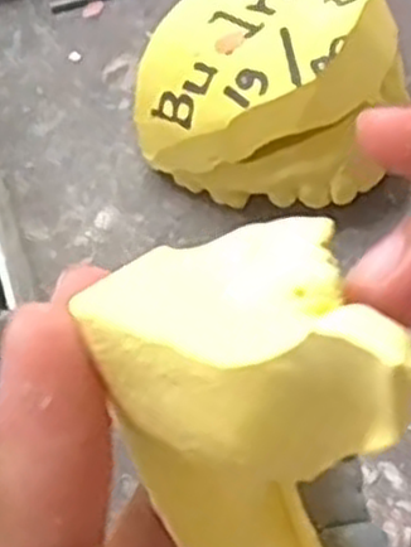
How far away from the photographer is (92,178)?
23.0 centimetres

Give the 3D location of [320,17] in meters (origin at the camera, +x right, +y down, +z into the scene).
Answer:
(0.025, -0.056, 0.200)

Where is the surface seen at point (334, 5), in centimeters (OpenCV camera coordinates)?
(2.8, -5.9, 20.1)

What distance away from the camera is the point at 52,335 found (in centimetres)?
9.7

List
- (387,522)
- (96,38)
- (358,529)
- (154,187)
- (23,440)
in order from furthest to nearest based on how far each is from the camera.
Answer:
(96,38)
(154,187)
(387,522)
(358,529)
(23,440)

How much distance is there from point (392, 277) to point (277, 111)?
75 mm

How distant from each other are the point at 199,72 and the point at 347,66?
0.033 metres

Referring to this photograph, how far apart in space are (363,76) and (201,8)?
4.3cm

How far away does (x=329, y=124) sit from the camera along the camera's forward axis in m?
0.196

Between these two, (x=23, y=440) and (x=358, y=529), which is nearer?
(x=23, y=440)

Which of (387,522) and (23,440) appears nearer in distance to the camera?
(23,440)

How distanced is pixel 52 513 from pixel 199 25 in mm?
141

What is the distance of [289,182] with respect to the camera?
205mm

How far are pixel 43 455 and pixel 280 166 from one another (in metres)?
0.120

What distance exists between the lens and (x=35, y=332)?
0.098 m

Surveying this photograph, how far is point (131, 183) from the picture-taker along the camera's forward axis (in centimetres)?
22.7

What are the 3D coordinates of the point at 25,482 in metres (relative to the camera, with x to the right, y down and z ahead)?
(-0.018, 0.021, 0.093)

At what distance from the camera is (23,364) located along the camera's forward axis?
9.6cm

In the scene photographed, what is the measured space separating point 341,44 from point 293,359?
5.17 inches

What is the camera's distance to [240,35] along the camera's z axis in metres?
0.203

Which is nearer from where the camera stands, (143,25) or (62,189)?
(62,189)

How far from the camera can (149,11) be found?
0.830 feet

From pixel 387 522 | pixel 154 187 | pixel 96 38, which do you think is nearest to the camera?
pixel 387 522
